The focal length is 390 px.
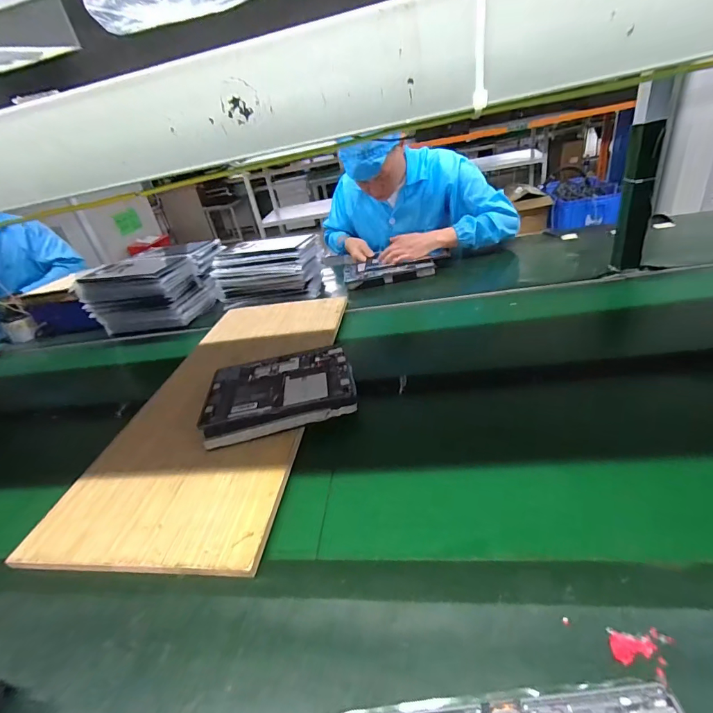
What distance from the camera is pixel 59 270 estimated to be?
1629 mm

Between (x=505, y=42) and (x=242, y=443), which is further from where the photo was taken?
(x=242, y=443)

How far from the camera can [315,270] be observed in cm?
113.9

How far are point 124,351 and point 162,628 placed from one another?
3.360 feet

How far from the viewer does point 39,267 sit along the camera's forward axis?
1.550 metres

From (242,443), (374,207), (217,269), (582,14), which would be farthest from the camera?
(374,207)

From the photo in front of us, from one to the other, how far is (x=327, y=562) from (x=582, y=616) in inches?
9.94

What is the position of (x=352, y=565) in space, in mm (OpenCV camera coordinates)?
(-4, 231, 437)

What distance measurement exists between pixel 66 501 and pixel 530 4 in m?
0.751

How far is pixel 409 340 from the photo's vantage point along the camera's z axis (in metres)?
0.925

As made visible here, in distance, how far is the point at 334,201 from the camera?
134.2cm

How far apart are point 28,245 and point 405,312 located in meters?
1.555

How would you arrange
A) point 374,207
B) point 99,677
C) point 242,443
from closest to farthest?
point 99,677
point 242,443
point 374,207

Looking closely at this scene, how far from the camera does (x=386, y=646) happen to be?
1.203ft

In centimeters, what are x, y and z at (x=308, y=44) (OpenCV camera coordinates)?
(-2.3, -14.9, 18.2)

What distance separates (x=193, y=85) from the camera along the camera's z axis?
7.57 inches

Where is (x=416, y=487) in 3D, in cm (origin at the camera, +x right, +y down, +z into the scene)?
(8.1, 17.7, 53.2)

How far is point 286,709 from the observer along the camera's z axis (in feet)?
1.149

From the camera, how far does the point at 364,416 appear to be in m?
0.657

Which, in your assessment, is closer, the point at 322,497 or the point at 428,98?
the point at 428,98

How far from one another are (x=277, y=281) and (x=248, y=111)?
87.6 centimetres

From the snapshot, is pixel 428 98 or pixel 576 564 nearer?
pixel 428 98

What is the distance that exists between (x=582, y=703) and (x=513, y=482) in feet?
0.799
